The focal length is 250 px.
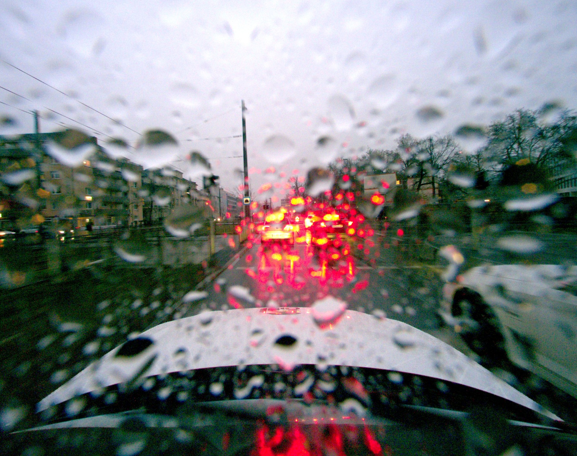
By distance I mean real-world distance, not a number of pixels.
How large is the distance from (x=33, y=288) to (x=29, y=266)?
454 centimetres

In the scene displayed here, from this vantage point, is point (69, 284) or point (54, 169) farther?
point (54, 169)

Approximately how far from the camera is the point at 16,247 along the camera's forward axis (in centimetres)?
1350

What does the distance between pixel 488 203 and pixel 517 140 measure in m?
30.0

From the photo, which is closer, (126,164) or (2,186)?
(2,186)

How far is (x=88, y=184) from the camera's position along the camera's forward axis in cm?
4585

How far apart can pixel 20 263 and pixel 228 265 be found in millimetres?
8271

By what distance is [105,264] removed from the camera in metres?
7.06

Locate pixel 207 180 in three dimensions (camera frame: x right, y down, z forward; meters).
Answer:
(-3.11, -1.80, 9.20)

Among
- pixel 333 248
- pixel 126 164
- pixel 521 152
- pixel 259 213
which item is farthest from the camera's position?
pixel 126 164

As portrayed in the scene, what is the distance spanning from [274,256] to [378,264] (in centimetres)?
569

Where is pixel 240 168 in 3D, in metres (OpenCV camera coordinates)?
(-3.48, -4.25, 17.48)

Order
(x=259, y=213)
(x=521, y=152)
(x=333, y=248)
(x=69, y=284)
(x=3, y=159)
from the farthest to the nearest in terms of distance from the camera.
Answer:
(x=521, y=152) → (x=3, y=159) → (x=259, y=213) → (x=333, y=248) → (x=69, y=284)

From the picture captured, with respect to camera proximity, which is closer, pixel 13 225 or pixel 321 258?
pixel 321 258

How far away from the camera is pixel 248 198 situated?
703 inches

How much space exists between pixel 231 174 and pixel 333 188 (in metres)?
8.82

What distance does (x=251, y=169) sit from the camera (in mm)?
17471

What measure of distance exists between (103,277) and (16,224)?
2315 inches

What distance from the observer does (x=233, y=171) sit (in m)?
17.4

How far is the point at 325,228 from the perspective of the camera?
11524 millimetres

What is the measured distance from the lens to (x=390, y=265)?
7.38m

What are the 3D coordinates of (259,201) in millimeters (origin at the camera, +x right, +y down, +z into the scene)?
(-2126, -1927, 18015)

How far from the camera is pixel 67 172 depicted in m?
42.2
